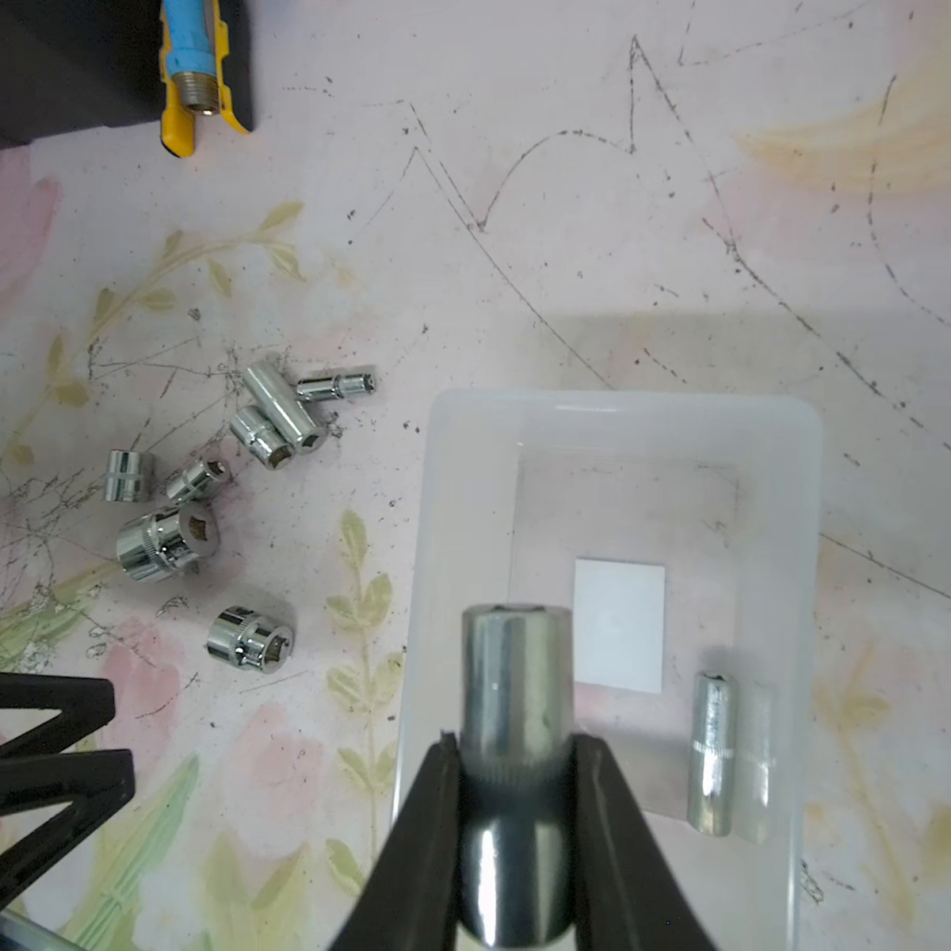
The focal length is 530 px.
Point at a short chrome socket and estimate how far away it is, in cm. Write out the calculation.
Pixel: (246, 639)
Endpoints: (212, 624), (286, 658)
Apparent size = √((286 - 212)² + (658 - 624)²) = 81 px
Physical size ≈ 3.6 cm
Depth = focal length × physical size / apparent size = 530 × 3.6 / 81 = 23.6 cm
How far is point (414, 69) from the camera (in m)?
0.27
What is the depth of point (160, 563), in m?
0.25
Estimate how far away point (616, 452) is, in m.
0.22
